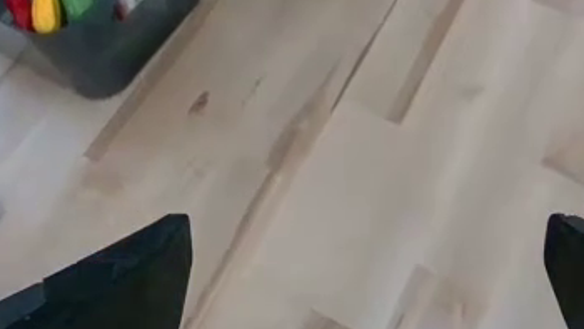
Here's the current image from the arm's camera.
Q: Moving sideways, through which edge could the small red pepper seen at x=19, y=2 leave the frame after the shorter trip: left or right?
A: left
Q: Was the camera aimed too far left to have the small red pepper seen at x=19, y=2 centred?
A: no
